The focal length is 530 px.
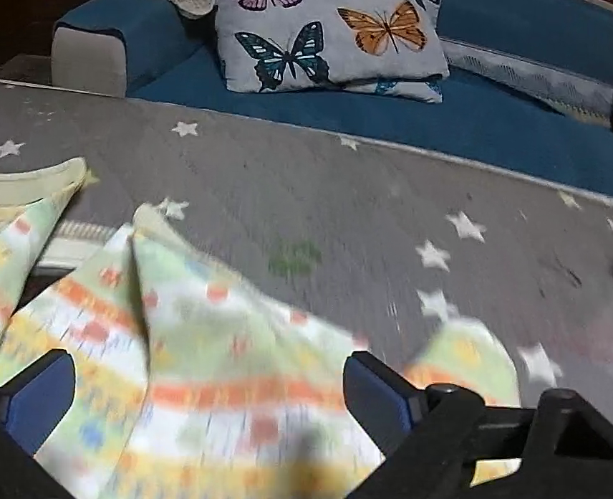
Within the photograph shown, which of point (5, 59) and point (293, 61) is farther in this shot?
point (5, 59)

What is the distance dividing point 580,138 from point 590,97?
251mm

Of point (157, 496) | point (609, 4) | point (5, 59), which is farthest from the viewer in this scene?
point (5, 59)

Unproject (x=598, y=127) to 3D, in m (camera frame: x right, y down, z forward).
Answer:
(0.961, -0.373, 1.507)

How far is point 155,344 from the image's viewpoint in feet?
0.755

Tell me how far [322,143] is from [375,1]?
3.431ft

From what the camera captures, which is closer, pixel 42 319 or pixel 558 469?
pixel 558 469

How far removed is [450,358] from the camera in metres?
0.231

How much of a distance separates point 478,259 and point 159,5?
1120 mm

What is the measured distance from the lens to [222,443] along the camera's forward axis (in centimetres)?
20.2

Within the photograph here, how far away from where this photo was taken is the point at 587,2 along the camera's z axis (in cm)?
143.6

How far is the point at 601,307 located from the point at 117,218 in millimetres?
327

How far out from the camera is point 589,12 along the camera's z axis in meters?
1.423

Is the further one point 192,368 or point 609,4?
point 609,4

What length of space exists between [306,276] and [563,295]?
0.175m

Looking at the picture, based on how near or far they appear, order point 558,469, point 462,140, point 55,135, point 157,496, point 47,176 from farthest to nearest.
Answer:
point 462,140 → point 55,135 → point 47,176 → point 157,496 → point 558,469

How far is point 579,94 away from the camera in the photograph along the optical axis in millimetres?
1533

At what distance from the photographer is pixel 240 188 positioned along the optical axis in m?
0.365

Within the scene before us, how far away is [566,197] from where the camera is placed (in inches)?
16.81

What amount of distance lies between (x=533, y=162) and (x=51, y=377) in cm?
130.5

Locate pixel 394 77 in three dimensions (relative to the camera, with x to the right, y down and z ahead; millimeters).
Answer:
(239, -438, 1318)

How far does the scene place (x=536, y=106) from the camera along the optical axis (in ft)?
4.933

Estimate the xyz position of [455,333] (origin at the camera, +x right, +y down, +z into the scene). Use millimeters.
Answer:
(71, 39, 243)
